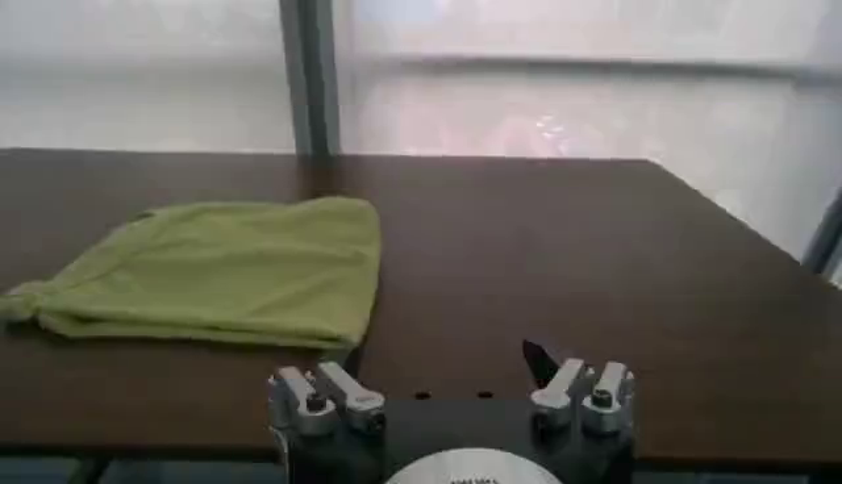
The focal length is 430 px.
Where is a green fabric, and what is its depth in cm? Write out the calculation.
Position in the image: (238, 272)
Edges: (74, 262), (376, 274)
Span in pixels = √((376 − 74)² + (274 − 262)²) = 302 px
True span ≈ 30.4 cm
Distance = focal length × true span / span in pixels = 430 × 30.4 / 302 = 43.3 cm
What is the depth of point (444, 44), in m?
0.865
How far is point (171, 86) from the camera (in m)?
0.874
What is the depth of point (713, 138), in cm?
95.8
